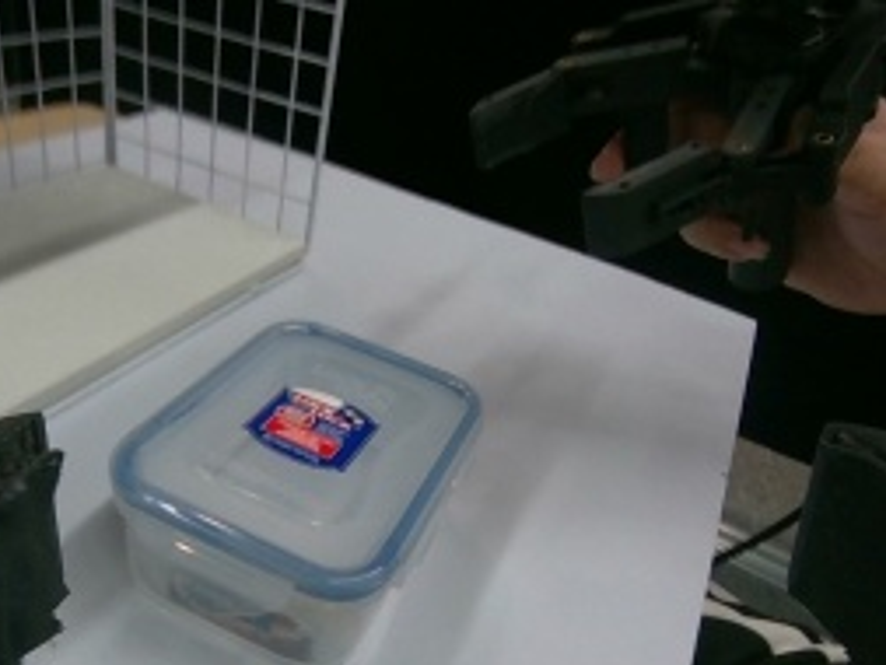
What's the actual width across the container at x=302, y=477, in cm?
9 cm
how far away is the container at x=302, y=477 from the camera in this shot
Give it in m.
0.23 m
